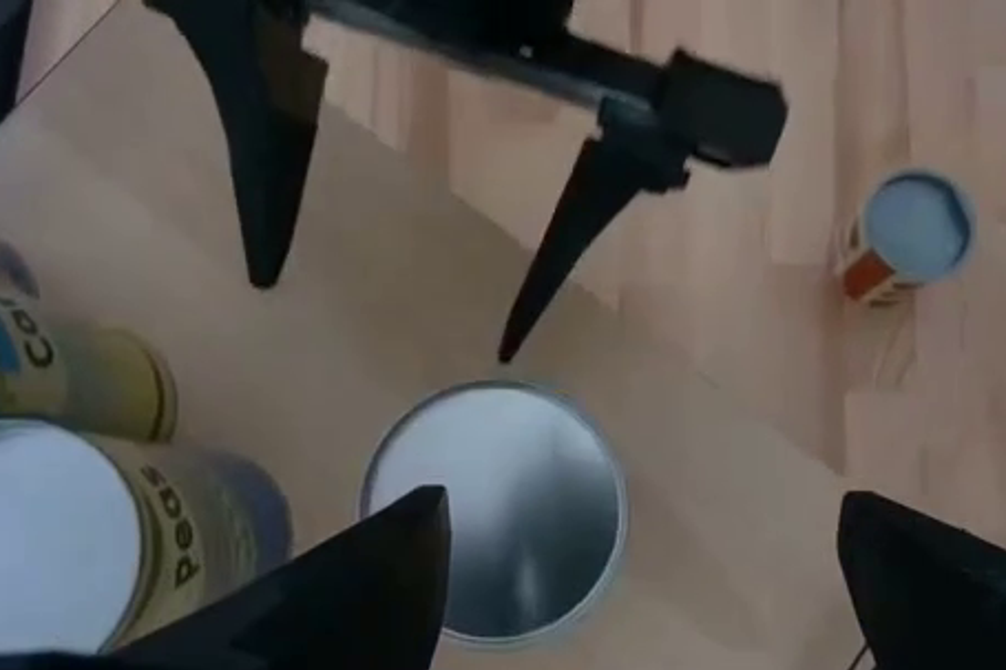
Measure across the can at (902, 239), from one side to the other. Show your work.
Physical span ≈ 5.9 cm
Opposite edges: (876, 188), (924, 281)
Apparent span = √((924 - 876)² + (281 - 188)²) = 105 px
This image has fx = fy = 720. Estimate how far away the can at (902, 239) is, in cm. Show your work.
Depth = focal length · physical span / apparent span = 720 · 5.9 / 105 = 40.5 cm
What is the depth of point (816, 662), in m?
0.270
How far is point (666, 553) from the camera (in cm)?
27.4
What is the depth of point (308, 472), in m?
0.270
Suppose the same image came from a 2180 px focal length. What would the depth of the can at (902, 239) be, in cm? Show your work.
Depth = focal length · physical span / apparent span = 2180 · 5.9 / 105 = 122.5 cm
